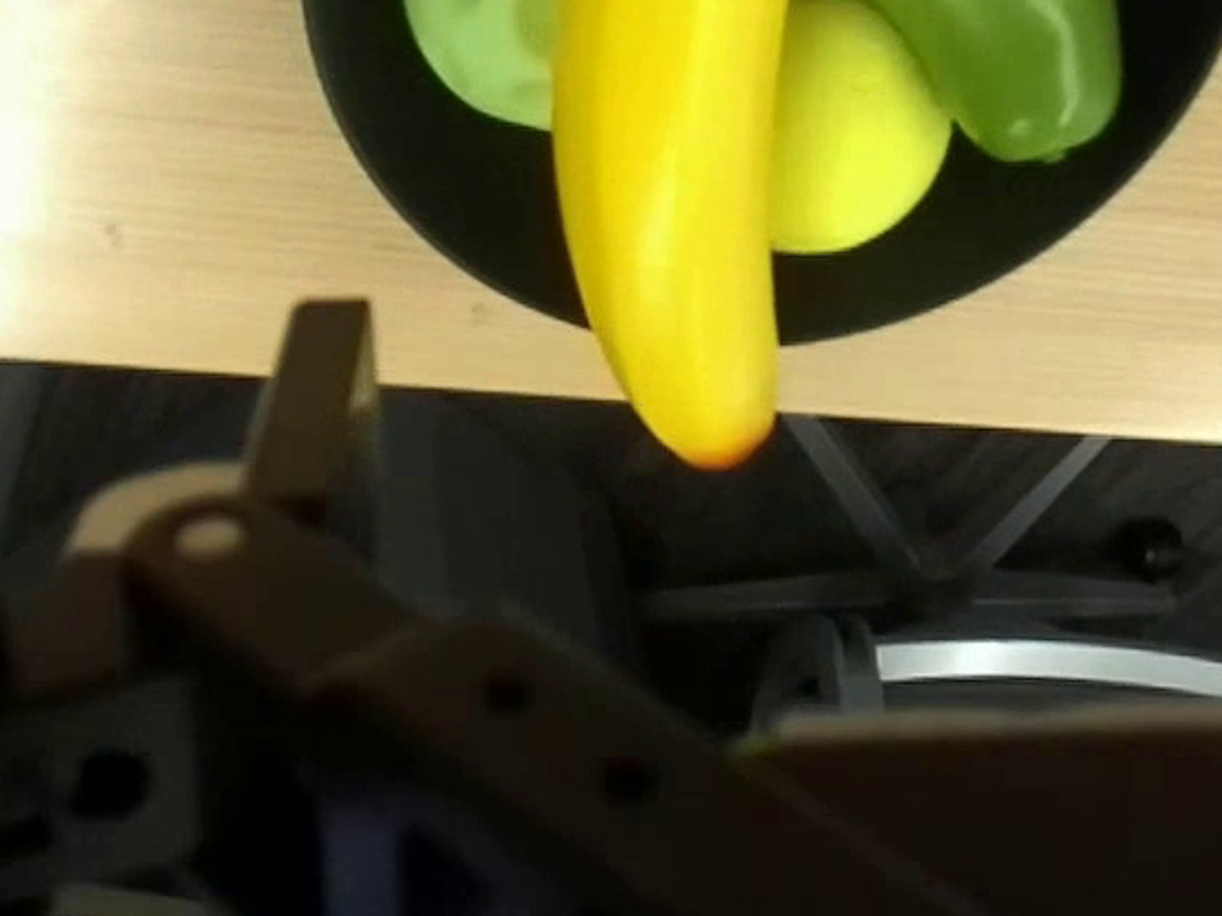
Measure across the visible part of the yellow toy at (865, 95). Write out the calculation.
Actual size ~ 4.8 cm
Opposite edges: (853, 249), (873, 11)
Apparent size = sqrt((873 - 853)**2 + (249 - 11)**2) = 239 px
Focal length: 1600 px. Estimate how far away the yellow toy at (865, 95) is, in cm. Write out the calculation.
Depth = focal length * actual size / apparent size = 1600 * 4.8 / 239 = 32.1 cm
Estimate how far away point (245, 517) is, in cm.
11.2
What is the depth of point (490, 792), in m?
0.085
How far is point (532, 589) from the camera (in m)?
1.384
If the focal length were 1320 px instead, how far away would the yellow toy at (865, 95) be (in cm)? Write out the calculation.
Depth = focal length * actual size / apparent size = 1320 * 4.8 / 239 = 26.5 cm
